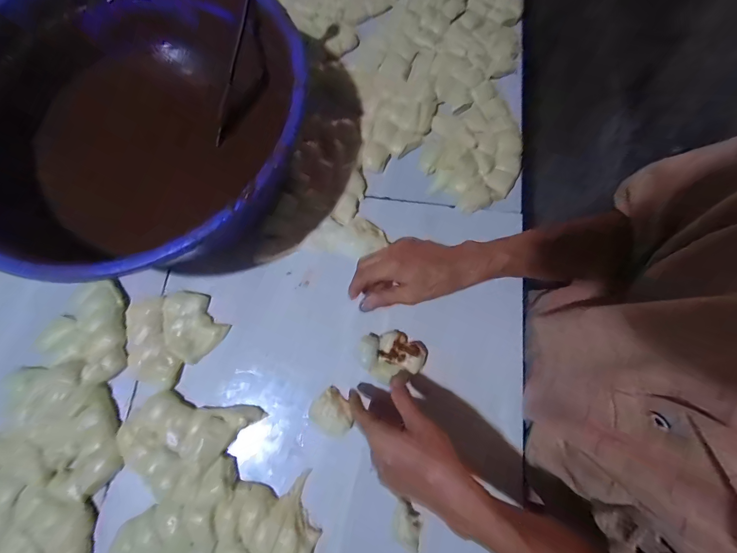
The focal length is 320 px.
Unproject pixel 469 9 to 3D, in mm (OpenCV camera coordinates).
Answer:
(177, -468, 560)

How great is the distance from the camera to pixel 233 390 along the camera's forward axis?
0.409 m

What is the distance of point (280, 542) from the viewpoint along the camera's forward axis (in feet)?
1.177

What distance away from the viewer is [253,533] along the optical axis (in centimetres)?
36.0

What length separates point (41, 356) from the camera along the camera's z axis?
537 millimetres

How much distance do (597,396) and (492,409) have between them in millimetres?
151

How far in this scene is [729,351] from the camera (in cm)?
20.7

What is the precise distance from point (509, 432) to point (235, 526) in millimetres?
346

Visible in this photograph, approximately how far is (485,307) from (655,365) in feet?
0.698

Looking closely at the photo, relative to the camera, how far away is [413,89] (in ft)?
1.678

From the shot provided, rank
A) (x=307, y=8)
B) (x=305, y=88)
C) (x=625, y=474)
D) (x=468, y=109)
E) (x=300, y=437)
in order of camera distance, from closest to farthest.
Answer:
(x=625, y=474) < (x=305, y=88) < (x=300, y=437) < (x=468, y=109) < (x=307, y=8)

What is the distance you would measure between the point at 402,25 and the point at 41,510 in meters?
0.848

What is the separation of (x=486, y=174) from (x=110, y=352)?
572 millimetres

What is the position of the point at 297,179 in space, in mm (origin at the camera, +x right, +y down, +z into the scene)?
(-102, -140, 459)

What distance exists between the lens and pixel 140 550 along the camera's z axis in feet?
1.193

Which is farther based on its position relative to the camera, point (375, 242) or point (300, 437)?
point (375, 242)

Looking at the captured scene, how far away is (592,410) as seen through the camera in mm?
299

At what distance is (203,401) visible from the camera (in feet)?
1.327

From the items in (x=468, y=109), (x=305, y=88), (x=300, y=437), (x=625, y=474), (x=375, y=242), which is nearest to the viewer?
(x=625, y=474)

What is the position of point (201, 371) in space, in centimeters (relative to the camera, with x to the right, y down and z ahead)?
(-21.9, 12.4, 41.7)

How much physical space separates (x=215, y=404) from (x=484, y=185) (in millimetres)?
474

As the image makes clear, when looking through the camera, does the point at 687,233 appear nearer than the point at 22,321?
Yes

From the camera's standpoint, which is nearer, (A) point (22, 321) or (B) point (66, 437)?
(B) point (66, 437)
